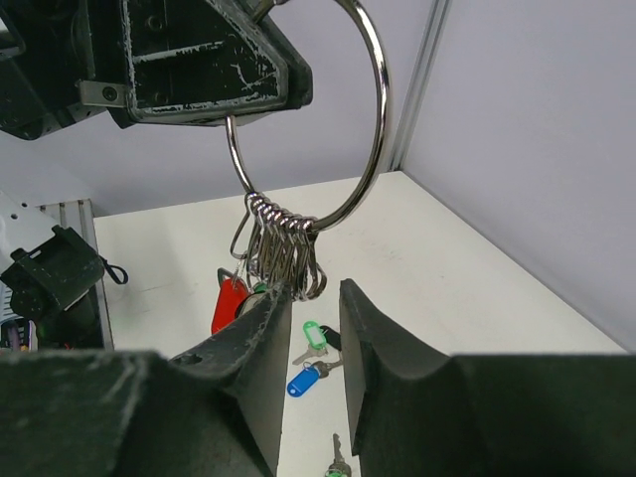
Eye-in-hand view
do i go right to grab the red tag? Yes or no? No
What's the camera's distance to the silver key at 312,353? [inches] 20.7 inches
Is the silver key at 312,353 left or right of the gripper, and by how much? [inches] 0.3 inches left
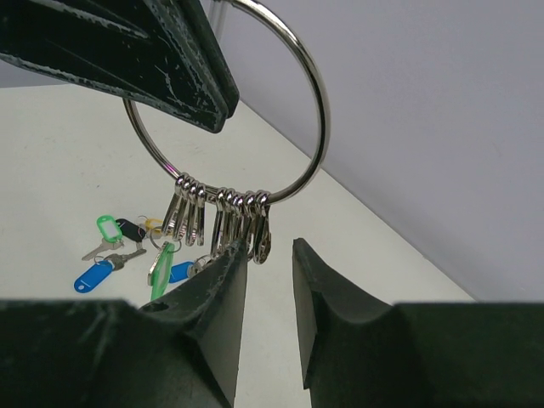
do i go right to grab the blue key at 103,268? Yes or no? No
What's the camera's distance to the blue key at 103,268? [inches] 15.8 inches
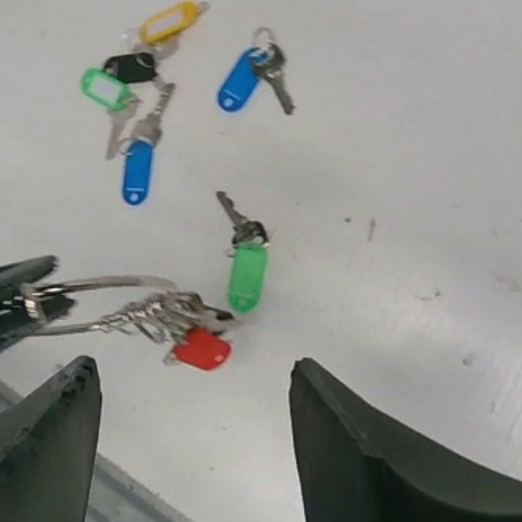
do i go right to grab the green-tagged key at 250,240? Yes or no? Yes
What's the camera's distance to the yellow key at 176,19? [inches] 17.8 inches
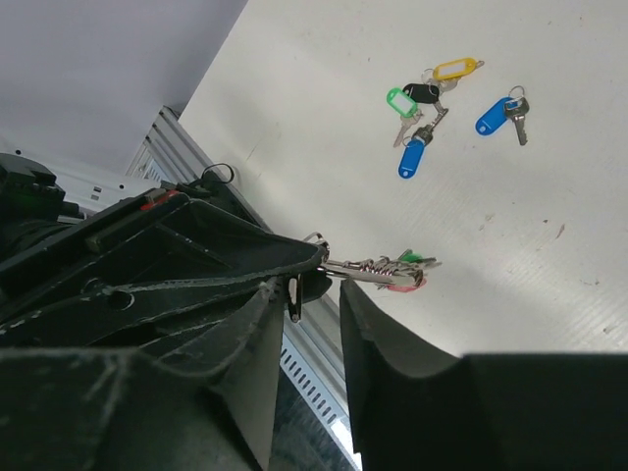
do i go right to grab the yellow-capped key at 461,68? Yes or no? Yes
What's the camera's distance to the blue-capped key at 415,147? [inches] 18.2 inches
